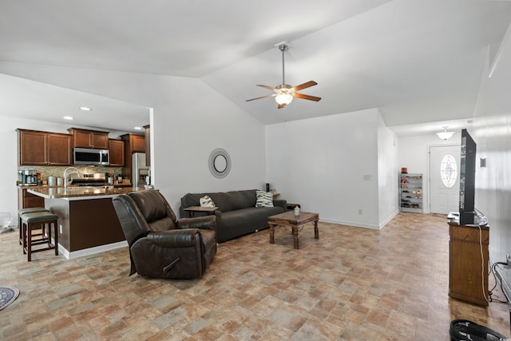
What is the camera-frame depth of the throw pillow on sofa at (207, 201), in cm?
493.6
